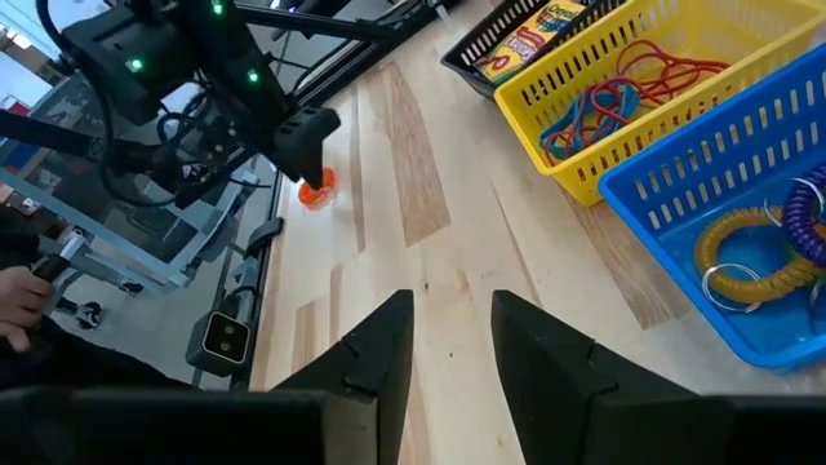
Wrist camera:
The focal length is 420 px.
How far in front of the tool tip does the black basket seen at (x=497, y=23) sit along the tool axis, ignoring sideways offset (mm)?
Roughly 359 mm.
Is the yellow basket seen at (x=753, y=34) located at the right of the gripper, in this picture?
yes
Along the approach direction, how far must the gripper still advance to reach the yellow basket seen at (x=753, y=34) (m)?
Something like 0.179 m.
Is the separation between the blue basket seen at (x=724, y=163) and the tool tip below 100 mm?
no
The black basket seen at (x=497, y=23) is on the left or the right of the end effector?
Hmm, right.
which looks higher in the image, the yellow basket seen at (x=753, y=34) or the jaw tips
In the image, the yellow basket seen at (x=753, y=34) appears higher than the jaw tips.
